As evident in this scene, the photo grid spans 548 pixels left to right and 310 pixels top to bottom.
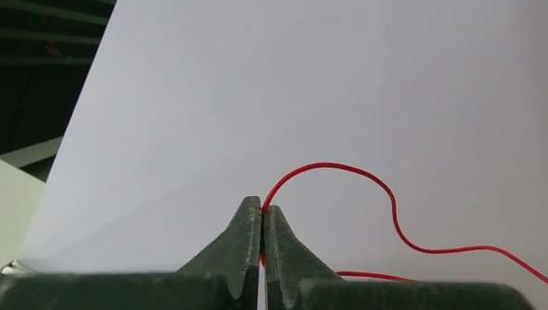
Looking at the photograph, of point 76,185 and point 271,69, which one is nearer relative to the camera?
point 271,69

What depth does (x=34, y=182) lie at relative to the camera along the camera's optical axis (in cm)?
134.8

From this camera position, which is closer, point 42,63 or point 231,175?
point 231,175

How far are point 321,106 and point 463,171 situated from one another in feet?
0.74

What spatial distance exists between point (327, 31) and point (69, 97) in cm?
248.7

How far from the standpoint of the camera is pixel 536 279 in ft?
1.98

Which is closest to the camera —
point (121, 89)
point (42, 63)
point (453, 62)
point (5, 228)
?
point (453, 62)

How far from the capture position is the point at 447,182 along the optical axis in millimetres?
582

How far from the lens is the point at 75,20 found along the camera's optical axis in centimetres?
230.0

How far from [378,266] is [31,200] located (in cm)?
115.2

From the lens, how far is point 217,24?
1.817ft

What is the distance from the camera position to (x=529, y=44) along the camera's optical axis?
0.53 m

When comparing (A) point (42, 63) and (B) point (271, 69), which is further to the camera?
(A) point (42, 63)

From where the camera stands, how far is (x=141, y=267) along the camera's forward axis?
65.5 centimetres

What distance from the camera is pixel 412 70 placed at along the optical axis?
55.0 centimetres

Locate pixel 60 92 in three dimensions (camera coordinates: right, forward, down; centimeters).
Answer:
(-135.6, 247.2, -39.8)

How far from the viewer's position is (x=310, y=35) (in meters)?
0.55

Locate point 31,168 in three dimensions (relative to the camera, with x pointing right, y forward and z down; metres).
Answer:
(-1.497, 2.396, 0.082)

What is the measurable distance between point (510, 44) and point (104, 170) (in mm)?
615

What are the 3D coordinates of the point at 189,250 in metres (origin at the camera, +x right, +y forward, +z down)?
(-0.138, 0.639, 0.156)

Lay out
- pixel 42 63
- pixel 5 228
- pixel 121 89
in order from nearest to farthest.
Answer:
1. pixel 121 89
2. pixel 5 228
3. pixel 42 63

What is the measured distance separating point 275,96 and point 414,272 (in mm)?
348
